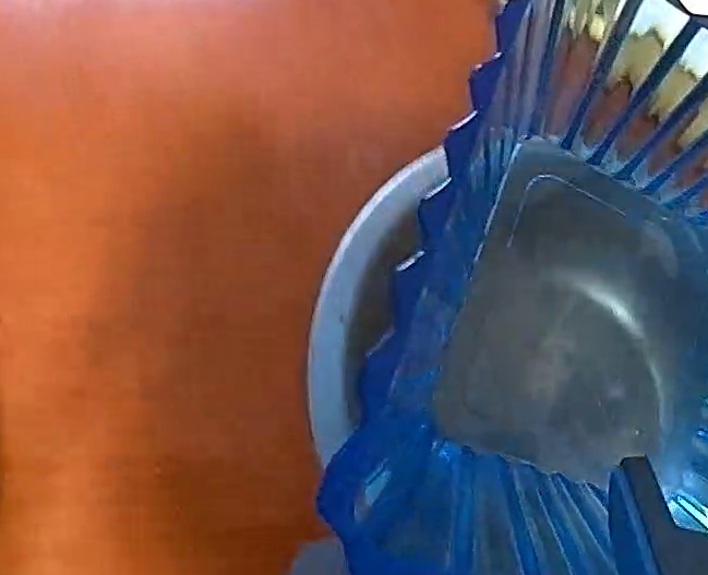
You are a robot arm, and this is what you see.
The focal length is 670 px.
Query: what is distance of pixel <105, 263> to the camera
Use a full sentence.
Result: Pixel <105, 263> appears at a camera distance of 18.9 centimeters.
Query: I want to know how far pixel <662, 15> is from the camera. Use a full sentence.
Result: The camera depth at pixel <662, 15> is 11.4 centimeters.
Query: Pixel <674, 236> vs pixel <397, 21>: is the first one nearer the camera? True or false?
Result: True.
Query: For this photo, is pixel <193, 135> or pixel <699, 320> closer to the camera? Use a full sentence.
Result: Between pixel <193, 135> and pixel <699, 320>, the one that comes first in depth is pixel <699, 320>.
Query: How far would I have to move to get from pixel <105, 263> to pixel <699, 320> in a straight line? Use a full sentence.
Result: distance from pixel <105, 263> to pixel <699, 320> is roughly 16.3 centimeters
